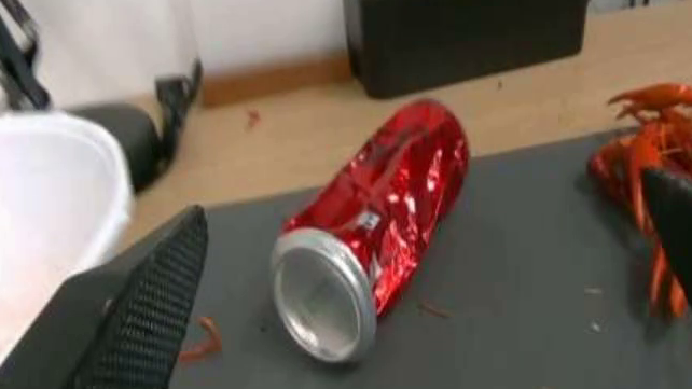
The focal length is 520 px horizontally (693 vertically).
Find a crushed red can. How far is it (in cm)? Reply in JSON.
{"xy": [350, 251], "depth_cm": 22.9}
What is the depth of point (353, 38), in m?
0.526
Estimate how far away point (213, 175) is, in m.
0.421
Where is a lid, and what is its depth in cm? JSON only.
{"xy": [321, 283], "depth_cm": 23.9}
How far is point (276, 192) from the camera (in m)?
0.389
